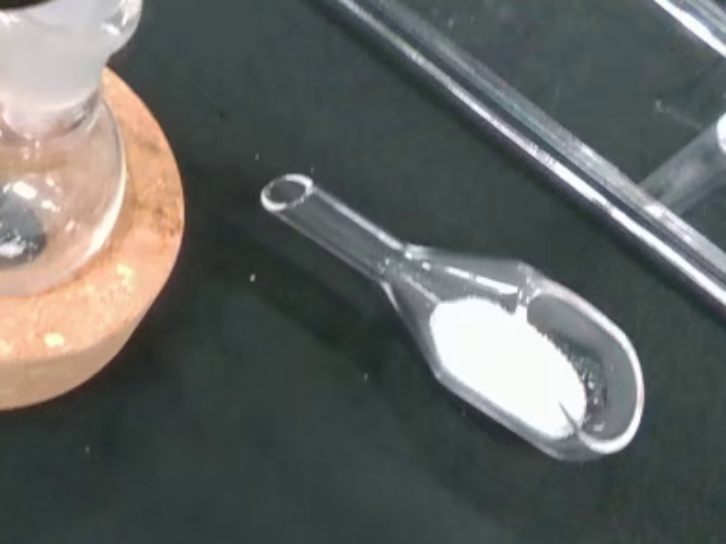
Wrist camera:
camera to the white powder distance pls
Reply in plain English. Maybe 10.9 inches.
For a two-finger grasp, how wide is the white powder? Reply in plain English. Approximately 0.8 inches.
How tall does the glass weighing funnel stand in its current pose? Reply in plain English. It stands 1.0 inches high.
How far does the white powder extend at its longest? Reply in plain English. About 1.8 inches.
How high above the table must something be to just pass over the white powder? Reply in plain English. It reaches 0.6 inches.
